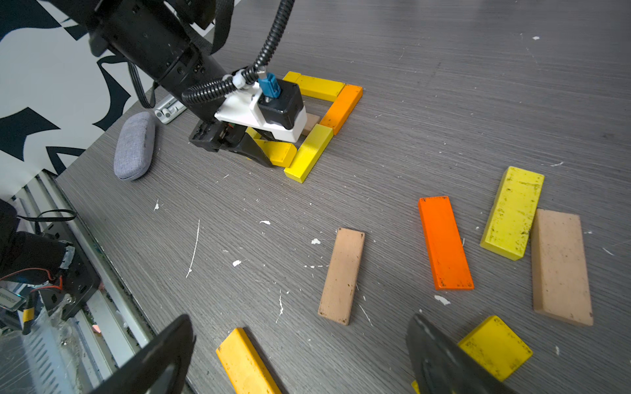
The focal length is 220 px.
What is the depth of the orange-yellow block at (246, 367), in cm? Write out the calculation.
Actual span ≈ 3.5 cm
Opposite edges: (229, 378), (261, 359)
Span in pixels = √((261 - 229)² + (378 - 359)²) = 37 px
Distance = focal length · actual span / span in pixels = 220 · 3.5 / 37 = 20.8 cm
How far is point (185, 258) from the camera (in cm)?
31.4
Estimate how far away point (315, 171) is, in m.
0.31
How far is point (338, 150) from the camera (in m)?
0.32
